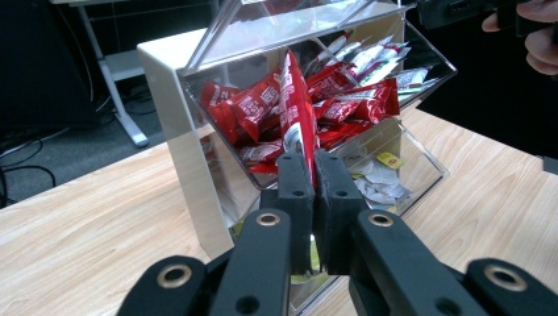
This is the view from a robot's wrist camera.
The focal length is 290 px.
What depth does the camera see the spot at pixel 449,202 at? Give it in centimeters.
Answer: 42 centimeters or so.
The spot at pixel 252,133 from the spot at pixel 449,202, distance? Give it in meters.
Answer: I'd say 0.38 meters.
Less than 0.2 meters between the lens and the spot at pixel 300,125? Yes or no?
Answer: yes
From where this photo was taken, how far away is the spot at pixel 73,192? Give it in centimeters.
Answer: 43 centimeters, roughly.
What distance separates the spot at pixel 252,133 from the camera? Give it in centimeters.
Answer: Its depth is about 17 centimeters.
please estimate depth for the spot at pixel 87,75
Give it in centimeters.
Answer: 170 centimeters or so.
